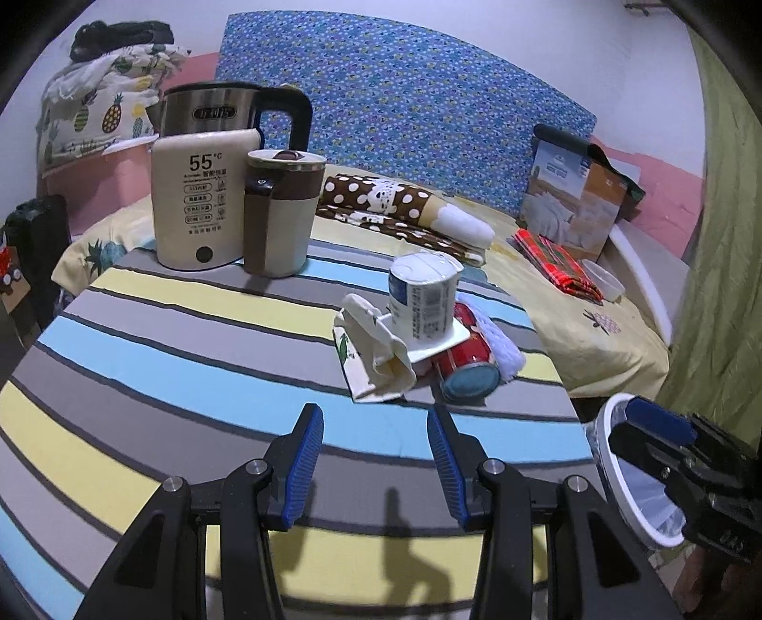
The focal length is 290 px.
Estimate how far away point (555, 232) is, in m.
1.054
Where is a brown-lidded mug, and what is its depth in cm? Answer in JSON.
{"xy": [284, 181], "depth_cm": 23.9}
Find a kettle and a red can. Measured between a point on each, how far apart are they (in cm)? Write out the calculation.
Kettle: at (207, 123), depth: about 20.2 cm
Red can: at (469, 373), depth: about 21.4 cm
Gap in the image plane: about 34.2 cm
Depth gap = 21.4 - 20.2 = 1.2 cm
Total distance = sqrt(gap in the image plane^2 + depth gap^2) = sqrt(34.2^2 + 1.2^2) = 34.2 cm
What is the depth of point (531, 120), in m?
1.009
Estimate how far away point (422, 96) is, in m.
0.973
